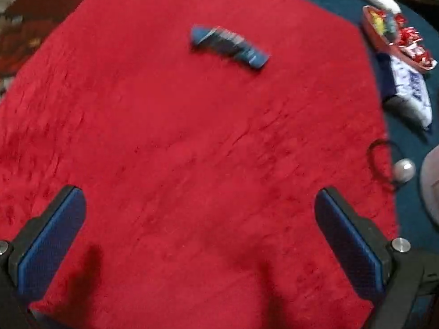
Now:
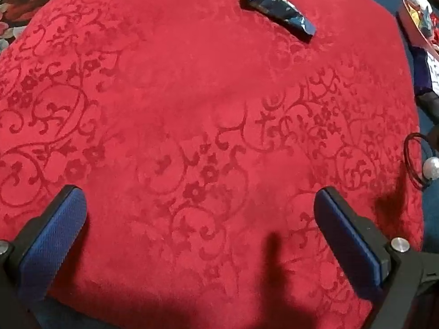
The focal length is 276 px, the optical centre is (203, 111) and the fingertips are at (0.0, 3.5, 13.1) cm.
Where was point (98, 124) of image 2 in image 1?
[71, 172]
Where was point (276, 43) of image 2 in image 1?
[226, 80]
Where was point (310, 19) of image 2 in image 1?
[261, 50]
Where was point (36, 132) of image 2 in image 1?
[23, 181]
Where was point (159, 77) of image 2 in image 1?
[118, 127]
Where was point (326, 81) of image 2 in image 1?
[277, 108]
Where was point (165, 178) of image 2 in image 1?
[129, 214]
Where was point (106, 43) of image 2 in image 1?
[72, 102]
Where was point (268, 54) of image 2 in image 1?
[218, 92]
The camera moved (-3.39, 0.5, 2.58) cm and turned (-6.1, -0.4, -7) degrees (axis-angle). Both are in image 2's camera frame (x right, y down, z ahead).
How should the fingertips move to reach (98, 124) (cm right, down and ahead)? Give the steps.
Match in image 1: (71, 172)
Lens distortion: too large to triangulate
Estimated depth ≈ 15.3 cm
Right of the camera ≈ -6.1 cm
Down from the camera ≈ 0.8 cm
From the fingertips = (right, down, depth) - fingertips = (-6.1, 0.8, 15.3) - (0.0, 3.5, 13.1) = (-6.1, -2.7, 2.2) cm
Between the fingers? no
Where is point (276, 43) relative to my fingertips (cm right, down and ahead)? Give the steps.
Match in image 1: (226, 80)
Lens distortion: too large to triangulate
Estimated depth ≈ 22.3 cm
Right of the camera ≈ 6.2 cm
Down from the camera ≈ -5.8 cm
From the fingertips = (right, down, depth) - fingertips = (6.2, -5.8, 22.3) - (0.0, 3.5, 13.1) = (6.2, -9.3, 9.2) cm
Between the fingers? no
